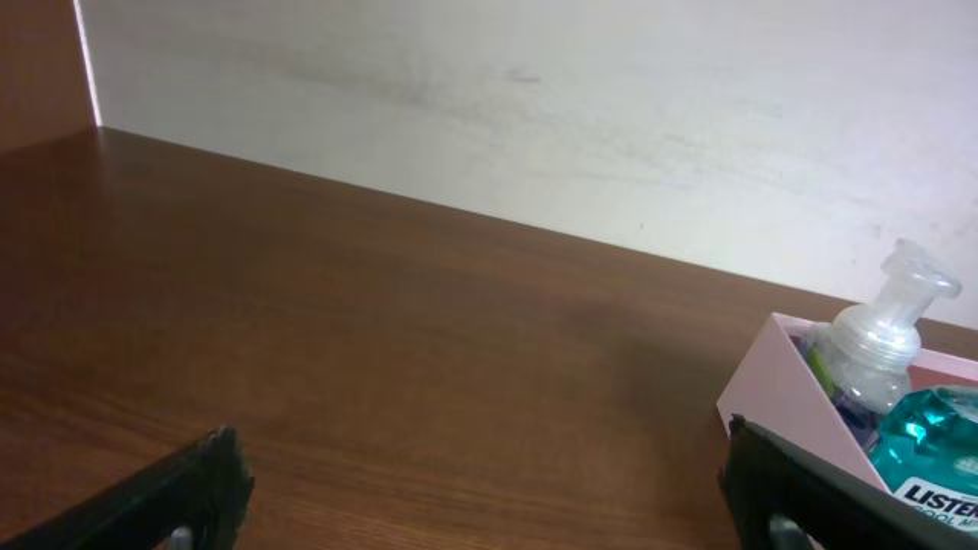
Q: Lateral shift needed to align the end effector with the translucent blue bottle seen at (x=925, y=448)? Reply in plain English.
A: Compared with the fingertips, the translucent blue bottle seen at (x=925, y=448) sits off to the side by 7.9 in right.
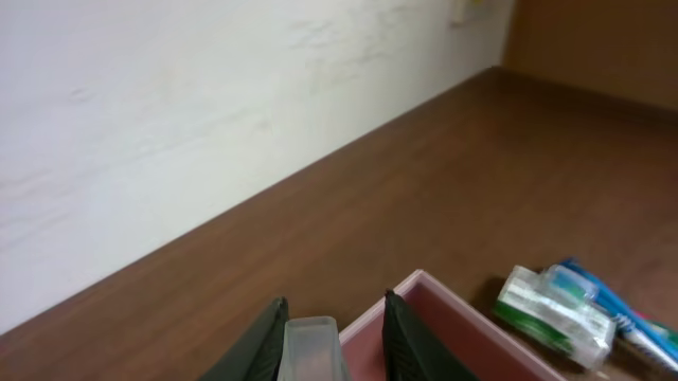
Q: Lateral shift needed to align the end effector with the small green-and-white Dettol carton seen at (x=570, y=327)? Reply in plain English.
A: Compared with the fingertips, the small green-and-white Dettol carton sits off to the side by 7.9 in right.
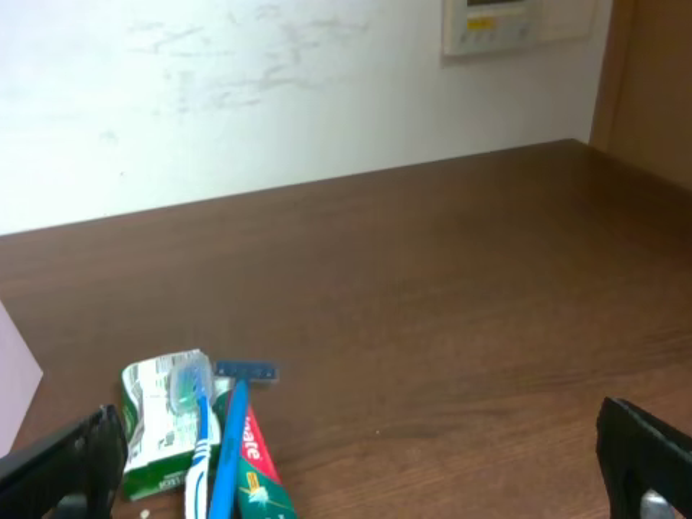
Q: Lateral shift needed to align the end effector with the toothpaste tube seen at (x=260, y=495)? Reply in plain English.
A: Compared with the fingertips, the toothpaste tube seen at (x=260, y=495) sits off to the side by 1.8 in left.
